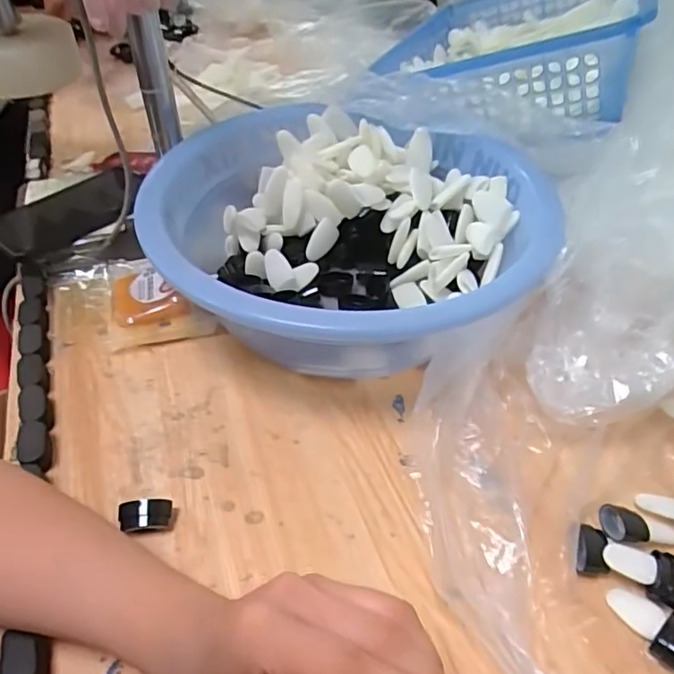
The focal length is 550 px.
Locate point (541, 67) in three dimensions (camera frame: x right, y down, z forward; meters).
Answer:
(0.195, -0.254, 0.539)

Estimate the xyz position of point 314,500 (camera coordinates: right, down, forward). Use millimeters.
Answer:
(-16, 117, 382)

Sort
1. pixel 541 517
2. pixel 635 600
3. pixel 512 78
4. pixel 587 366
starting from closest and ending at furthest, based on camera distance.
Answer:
1. pixel 635 600
2. pixel 541 517
3. pixel 587 366
4. pixel 512 78

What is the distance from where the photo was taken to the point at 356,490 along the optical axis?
1.268ft

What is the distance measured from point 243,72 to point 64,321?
1.805ft

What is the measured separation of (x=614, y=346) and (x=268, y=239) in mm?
331

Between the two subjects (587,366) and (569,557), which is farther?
(587,366)

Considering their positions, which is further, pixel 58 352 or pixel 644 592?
pixel 58 352

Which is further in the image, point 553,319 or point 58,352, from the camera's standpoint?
point 58,352

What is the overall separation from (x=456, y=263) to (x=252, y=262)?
0.628 ft

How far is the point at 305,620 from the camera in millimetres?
205

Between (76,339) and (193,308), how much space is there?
0.113 meters

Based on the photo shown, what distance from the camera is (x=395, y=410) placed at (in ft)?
1.450

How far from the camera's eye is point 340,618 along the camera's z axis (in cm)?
20.7

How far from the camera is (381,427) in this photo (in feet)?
1.412

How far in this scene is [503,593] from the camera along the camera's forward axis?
31.7 cm

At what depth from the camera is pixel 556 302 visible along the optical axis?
1.359 ft

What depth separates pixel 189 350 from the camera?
494 mm

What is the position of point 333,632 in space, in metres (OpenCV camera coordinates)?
(-0.001, 0.114, 0.203)

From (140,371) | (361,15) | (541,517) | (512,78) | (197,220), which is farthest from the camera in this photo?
(361,15)

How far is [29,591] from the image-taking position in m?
0.281

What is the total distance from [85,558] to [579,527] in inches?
11.77

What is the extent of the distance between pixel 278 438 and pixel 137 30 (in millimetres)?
355
